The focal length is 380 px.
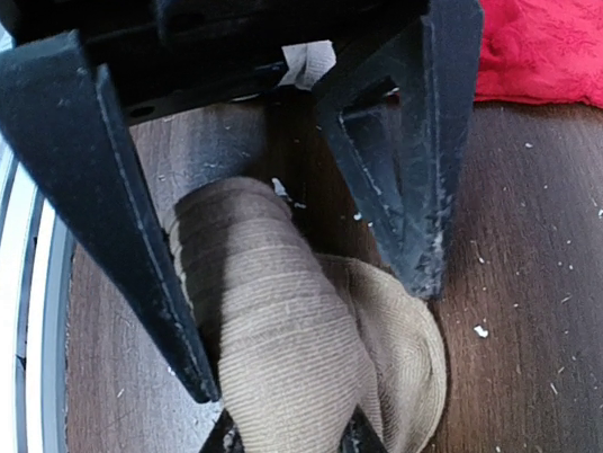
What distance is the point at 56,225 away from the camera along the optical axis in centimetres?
15.0

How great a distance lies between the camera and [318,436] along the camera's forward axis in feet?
0.22

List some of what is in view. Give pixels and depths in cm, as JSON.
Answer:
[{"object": "red sock", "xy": [564, 50], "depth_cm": 13.3}]

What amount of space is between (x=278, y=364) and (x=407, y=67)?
66 millimetres

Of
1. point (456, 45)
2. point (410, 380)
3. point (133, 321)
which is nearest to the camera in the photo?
point (456, 45)

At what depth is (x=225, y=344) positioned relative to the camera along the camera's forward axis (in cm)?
7.2

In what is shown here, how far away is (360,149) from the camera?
4.38 inches

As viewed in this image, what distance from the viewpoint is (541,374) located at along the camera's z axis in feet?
0.33

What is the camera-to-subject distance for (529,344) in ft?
0.35

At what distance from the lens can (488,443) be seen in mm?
97

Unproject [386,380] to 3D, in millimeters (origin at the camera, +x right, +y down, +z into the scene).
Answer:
(25, 45, 105)

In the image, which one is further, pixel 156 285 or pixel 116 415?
pixel 116 415

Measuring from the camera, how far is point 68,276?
0.14 m

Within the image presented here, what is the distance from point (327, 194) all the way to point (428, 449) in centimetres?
9.2

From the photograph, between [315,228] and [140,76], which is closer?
[140,76]

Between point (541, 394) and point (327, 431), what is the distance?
0.08m

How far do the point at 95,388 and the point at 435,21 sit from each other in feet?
0.52

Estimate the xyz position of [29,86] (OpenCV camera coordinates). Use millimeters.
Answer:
(-39, -20, 42)
